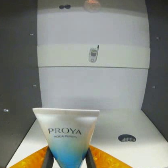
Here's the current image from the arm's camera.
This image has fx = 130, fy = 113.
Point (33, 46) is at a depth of 31.5 cm.
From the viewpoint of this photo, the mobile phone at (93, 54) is 34.8 cm away.
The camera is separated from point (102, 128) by 29.6 cm.
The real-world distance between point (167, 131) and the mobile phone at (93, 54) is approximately 29.7 cm.
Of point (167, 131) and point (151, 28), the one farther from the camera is point (151, 28).
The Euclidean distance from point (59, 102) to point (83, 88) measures 8.7 cm.
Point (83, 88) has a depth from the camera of 37.7 cm.
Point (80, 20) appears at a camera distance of 31.9 cm.
